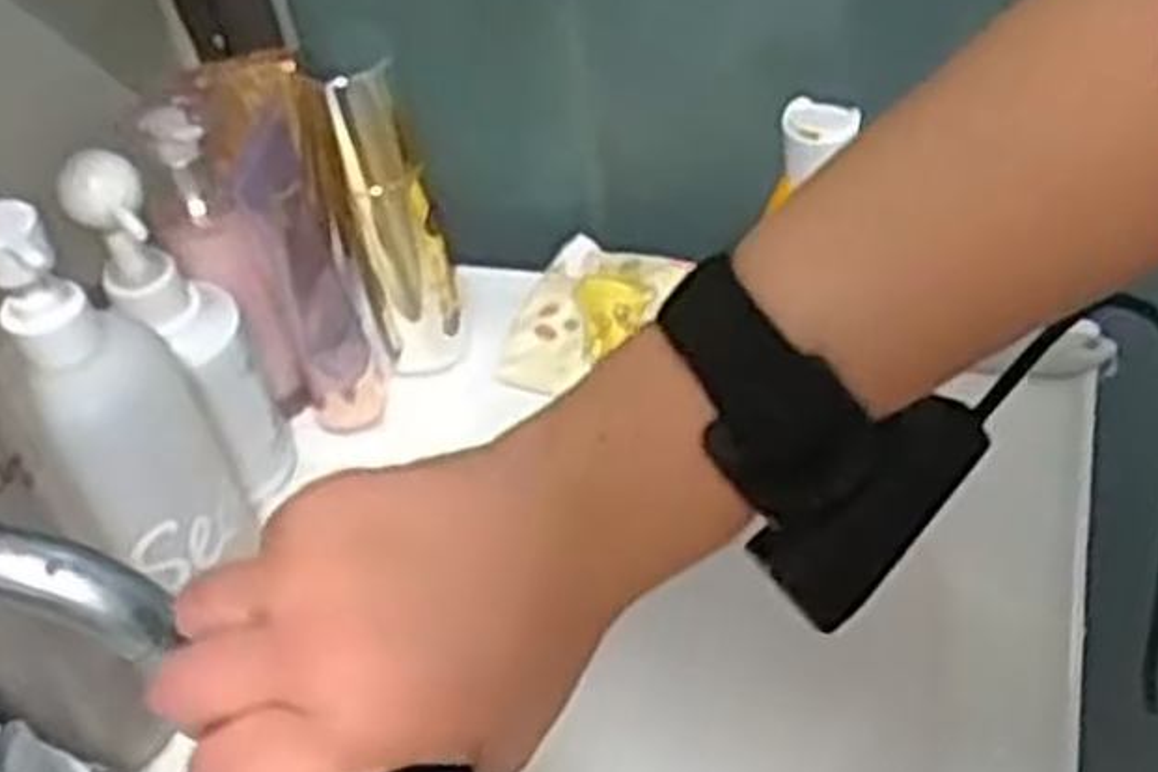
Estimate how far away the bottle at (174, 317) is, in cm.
65.0
